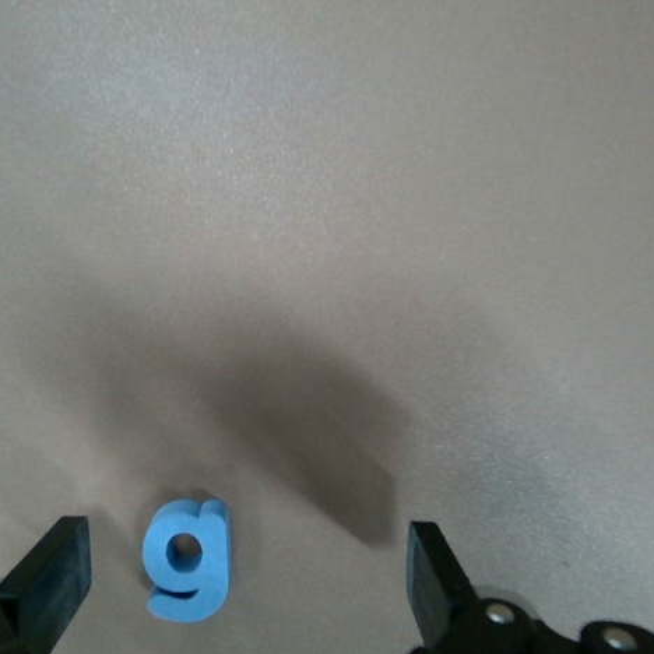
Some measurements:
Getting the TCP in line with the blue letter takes 1.5 centimeters to the left and 0.4 centimeters down.
